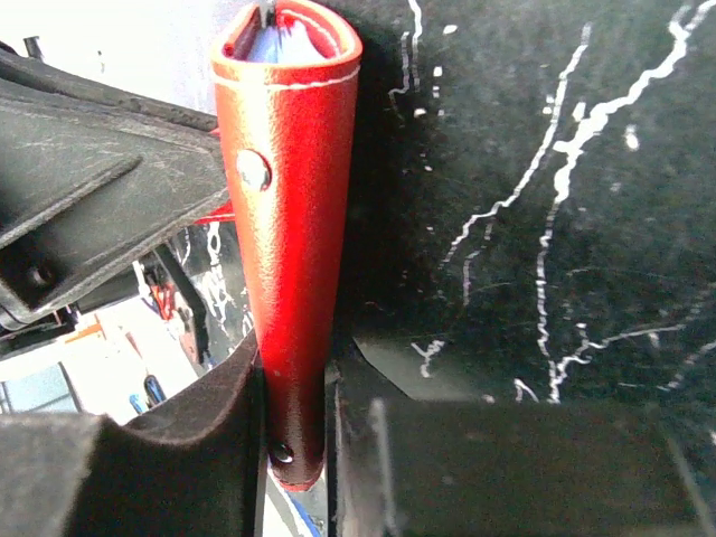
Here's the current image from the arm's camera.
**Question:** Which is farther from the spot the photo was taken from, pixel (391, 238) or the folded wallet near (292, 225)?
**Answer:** pixel (391, 238)

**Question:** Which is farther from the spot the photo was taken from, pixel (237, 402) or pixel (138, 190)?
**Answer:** pixel (138, 190)

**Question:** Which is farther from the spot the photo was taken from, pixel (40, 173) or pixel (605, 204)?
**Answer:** pixel (40, 173)

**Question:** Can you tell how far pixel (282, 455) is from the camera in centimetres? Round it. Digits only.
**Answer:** 12

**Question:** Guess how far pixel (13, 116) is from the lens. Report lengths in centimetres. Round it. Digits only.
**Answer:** 12

